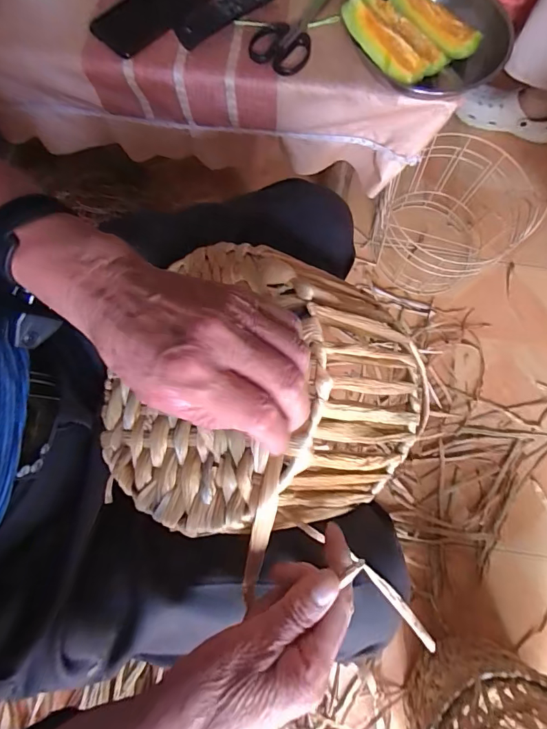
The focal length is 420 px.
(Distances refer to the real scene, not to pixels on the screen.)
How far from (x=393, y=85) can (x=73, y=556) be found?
604 millimetres

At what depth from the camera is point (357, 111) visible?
52.9cm

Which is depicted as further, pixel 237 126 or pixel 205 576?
pixel 237 126

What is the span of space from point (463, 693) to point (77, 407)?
65.3 cm

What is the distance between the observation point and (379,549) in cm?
38.6

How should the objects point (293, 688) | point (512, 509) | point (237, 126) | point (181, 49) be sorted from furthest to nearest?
point (512, 509)
point (237, 126)
point (181, 49)
point (293, 688)

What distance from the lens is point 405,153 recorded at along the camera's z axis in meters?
0.57

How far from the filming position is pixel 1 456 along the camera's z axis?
1.061ft

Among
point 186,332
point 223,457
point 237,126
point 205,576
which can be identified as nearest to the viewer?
point 186,332

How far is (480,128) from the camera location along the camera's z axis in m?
0.95

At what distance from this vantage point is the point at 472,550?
0.81 meters

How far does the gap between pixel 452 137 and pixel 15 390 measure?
798 millimetres

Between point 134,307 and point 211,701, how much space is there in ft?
0.73

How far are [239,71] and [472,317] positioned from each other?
2.181 feet

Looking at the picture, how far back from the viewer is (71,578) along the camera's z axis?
39.0 centimetres

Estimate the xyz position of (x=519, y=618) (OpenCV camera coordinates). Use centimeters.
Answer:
(44.0, 44.0, 78.5)

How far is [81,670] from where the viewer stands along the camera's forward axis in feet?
1.37

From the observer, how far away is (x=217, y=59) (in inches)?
19.88

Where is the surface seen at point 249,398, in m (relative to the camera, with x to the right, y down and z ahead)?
(-0.012, 0.016, 0.235)

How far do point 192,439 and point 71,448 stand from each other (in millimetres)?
131

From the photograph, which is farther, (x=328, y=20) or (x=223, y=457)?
(x=328, y=20)

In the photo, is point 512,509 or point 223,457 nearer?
point 223,457

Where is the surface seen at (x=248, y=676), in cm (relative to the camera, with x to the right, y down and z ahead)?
(-1.3, 17.3, 26.3)
